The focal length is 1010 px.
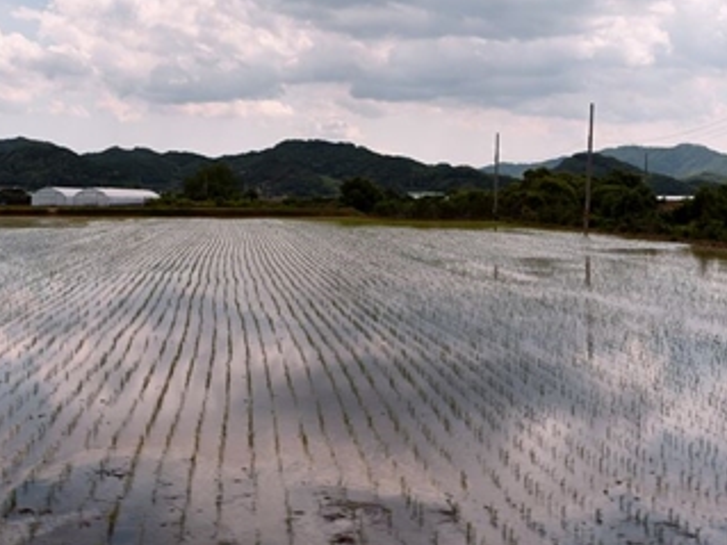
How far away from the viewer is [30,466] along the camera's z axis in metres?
8.24

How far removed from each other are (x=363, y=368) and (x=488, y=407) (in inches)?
94.5

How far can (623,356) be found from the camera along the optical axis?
47.5 ft

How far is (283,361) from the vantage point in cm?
1333

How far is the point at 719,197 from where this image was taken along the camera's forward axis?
46.6 m

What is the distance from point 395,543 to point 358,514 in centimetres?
62

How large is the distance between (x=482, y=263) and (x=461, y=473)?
23.1 metres

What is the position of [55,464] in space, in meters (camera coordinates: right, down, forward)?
(-2.53, 1.57, 8.31)

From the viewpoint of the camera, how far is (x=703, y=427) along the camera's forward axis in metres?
10.3

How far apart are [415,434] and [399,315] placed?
866cm

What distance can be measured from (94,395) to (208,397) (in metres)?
1.25

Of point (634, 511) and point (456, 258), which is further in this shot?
point (456, 258)

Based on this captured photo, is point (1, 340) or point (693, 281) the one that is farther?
point (693, 281)

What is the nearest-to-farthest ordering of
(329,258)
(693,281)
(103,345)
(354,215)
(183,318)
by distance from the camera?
1. (103,345)
2. (183,318)
3. (693,281)
4. (329,258)
5. (354,215)

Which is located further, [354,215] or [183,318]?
[354,215]

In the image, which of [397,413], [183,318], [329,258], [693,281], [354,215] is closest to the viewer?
[397,413]

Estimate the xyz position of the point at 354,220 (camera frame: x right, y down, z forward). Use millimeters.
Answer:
(-658, -3633, 69258)

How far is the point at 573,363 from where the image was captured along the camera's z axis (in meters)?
13.8

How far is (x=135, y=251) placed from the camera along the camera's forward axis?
34.1 meters

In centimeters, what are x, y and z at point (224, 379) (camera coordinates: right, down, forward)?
(-166, 127, 1208)

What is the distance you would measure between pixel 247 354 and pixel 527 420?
4.74 meters

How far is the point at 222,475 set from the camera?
26.7ft

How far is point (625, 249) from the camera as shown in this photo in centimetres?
3942
